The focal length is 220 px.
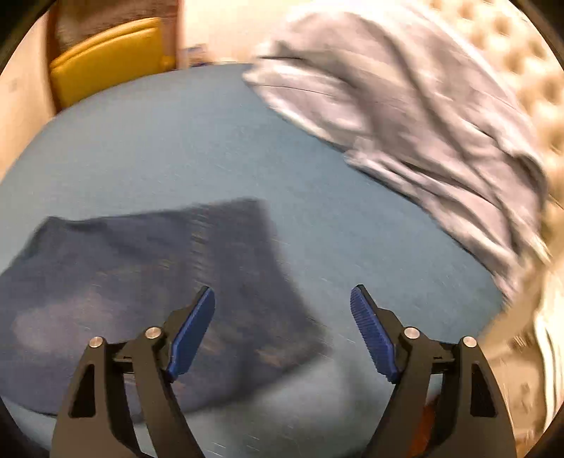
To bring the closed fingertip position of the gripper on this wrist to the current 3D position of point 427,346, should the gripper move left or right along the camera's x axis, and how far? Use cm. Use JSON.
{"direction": "right", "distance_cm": 5.2}

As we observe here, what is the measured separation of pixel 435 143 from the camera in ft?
1.059

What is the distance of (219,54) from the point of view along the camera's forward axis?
154.2cm

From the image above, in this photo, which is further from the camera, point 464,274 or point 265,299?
point 464,274

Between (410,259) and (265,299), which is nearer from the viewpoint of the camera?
(265,299)

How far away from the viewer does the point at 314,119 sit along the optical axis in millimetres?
467

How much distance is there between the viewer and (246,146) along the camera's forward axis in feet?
1.360

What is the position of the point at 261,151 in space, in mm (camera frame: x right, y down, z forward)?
(-46, -163, 409)

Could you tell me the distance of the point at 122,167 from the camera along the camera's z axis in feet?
1.078

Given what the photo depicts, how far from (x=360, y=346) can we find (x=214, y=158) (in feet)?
1.244

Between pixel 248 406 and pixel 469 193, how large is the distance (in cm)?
49.3

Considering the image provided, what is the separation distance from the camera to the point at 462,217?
1.050 feet

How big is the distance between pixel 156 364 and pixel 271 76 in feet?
2.428

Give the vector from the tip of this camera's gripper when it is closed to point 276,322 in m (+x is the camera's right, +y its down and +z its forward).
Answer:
(-0.009, 0.055, 0.083)

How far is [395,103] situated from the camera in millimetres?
308

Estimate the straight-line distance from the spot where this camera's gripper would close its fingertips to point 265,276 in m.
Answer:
0.114

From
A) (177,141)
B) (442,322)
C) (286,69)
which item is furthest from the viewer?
(286,69)

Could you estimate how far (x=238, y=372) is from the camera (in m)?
0.173

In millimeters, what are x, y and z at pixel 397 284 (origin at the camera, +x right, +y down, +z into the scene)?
(155, 69, 268)

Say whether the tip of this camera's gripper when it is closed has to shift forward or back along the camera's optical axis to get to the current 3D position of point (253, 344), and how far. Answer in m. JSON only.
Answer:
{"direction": "forward", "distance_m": 0.061}

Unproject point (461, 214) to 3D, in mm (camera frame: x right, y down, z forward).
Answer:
(341, -38, 320)

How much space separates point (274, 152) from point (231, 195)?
15.3cm

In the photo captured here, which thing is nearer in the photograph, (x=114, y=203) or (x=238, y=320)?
(x=238, y=320)

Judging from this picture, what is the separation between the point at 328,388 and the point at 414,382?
6.77 inches

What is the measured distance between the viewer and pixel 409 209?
1.241ft

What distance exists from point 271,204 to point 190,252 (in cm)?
13.7

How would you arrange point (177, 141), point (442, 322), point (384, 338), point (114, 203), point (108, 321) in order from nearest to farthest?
1. point (384, 338)
2. point (108, 321)
3. point (442, 322)
4. point (114, 203)
5. point (177, 141)
